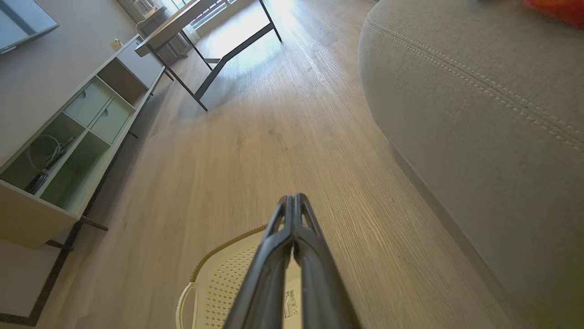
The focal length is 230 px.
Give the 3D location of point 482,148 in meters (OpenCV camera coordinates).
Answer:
(0.175, -0.014, 0.203)

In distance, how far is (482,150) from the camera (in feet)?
0.666

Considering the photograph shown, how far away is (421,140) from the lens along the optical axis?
307 millimetres

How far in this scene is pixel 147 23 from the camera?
2.600m

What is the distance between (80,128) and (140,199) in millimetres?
585

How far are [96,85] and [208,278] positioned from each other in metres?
1.676

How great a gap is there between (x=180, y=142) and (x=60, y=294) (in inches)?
37.25

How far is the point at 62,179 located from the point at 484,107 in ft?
6.451

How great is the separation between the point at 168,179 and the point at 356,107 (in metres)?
0.976

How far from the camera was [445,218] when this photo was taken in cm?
45.9

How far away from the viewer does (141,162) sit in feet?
4.861

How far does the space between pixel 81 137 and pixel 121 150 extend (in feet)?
2.143

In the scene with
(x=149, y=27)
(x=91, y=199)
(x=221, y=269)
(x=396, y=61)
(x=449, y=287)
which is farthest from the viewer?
(x=149, y=27)

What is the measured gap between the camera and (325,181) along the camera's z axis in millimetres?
665

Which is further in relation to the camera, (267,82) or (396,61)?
(267,82)

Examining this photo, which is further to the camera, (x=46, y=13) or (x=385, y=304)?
(x=46, y=13)

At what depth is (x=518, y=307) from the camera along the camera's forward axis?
33.3cm

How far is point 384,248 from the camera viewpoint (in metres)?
0.481

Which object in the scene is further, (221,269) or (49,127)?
(49,127)

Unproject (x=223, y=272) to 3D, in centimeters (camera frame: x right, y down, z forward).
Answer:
(-15.3, 24.5, 50.7)

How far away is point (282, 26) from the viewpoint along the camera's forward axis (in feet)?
5.719

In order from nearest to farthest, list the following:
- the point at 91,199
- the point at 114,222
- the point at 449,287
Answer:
the point at 449,287, the point at 114,222, the point at 91,199

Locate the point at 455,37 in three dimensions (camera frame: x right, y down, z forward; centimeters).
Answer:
(17.5, -13.5, 23.5)
